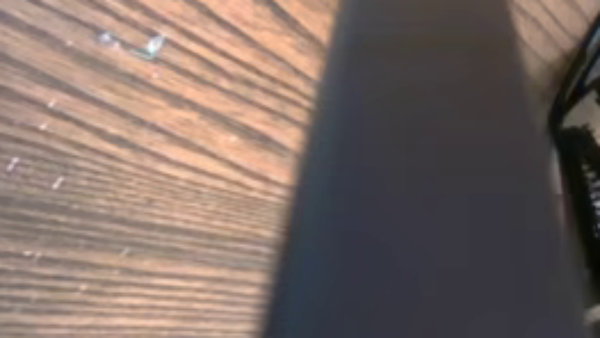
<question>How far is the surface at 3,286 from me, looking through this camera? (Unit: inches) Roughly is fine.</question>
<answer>about 7 inches</answer>
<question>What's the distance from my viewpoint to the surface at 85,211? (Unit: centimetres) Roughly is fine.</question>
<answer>about 19 centimetres</answer>
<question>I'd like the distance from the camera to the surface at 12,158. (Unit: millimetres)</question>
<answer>about 167 millimetres</answer>
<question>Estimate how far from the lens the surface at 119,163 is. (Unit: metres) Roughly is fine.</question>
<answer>about 0.19 metres</answer>
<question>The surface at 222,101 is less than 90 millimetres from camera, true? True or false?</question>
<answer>false</answer>
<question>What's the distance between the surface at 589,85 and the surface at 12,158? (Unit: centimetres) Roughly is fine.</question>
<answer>about 27 centimetres</answer>
